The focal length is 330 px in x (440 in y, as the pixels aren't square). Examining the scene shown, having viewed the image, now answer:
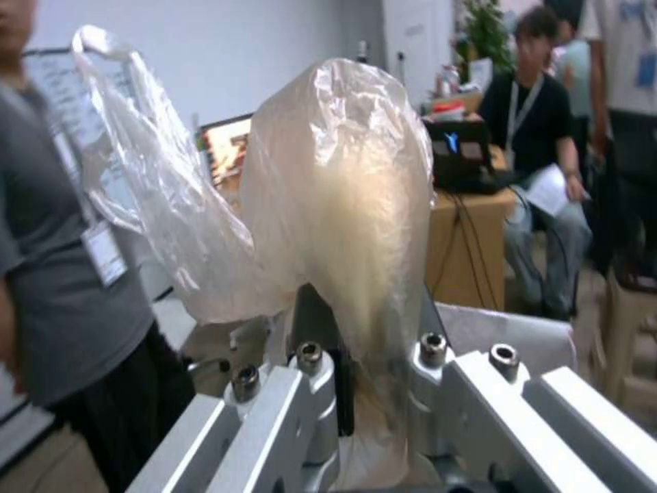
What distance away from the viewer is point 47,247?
770 millimetres

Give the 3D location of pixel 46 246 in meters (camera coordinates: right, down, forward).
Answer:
(-0.657, -0.008, 0.767)

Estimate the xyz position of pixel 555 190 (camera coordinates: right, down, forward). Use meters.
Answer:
(1.171, -0.234, 1.700)

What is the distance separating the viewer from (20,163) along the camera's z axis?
70.9cm

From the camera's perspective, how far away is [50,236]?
772 millimetres

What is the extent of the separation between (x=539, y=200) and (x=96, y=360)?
77.53 inches

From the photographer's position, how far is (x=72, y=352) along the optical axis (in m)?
0.815

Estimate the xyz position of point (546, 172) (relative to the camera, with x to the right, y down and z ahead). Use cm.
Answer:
(115.5, -30.8, 174.6)

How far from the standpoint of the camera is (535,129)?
5.664ft

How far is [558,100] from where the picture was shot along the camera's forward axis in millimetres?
1657

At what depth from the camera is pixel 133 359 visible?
0.930 m

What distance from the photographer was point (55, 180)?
2.493 feet

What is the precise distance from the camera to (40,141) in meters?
0.742
